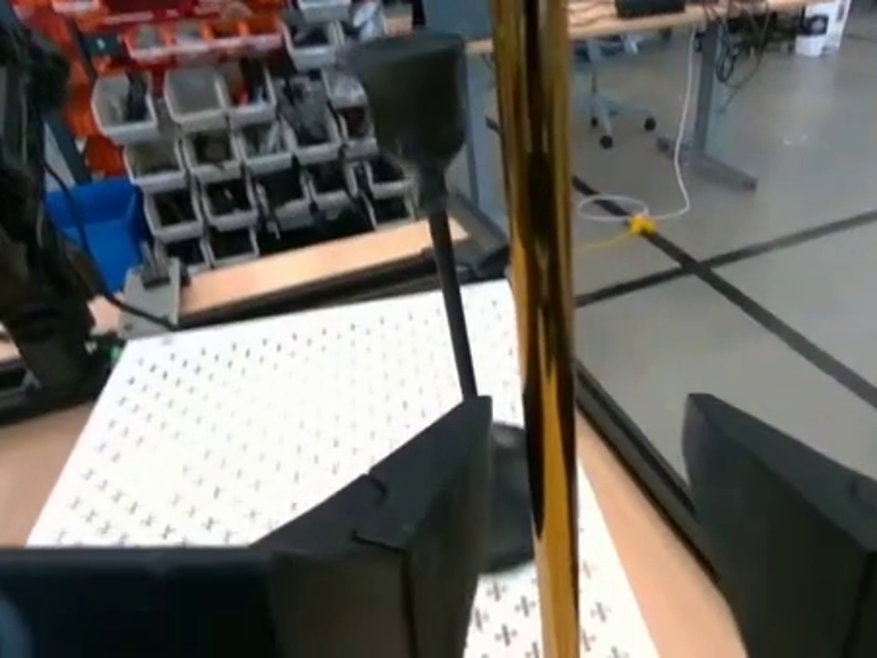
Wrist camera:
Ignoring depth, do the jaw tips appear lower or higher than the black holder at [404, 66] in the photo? Lower
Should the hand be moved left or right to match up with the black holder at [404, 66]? Left
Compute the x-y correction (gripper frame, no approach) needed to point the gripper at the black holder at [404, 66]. Left by 39 mm and up by 58 mm
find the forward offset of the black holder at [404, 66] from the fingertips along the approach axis 60 mm
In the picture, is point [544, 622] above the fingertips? No
